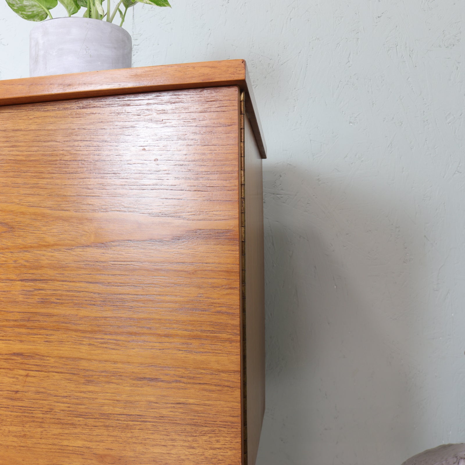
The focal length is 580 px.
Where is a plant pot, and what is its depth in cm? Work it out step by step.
Pixel: (78, 47)
Edges: (29, 48), (131, 45)
Apparent span = sqrt((131 - 29)^2 + (48 - 45)^2) = 102 px
Real span: about 14.0 cm
Depth = focal length * real span / apparent span = 580 * 14.0 / 102 = 79.6 cm
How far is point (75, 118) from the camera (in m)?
0.702
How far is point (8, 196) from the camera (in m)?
0.713
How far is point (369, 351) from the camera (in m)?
1.050
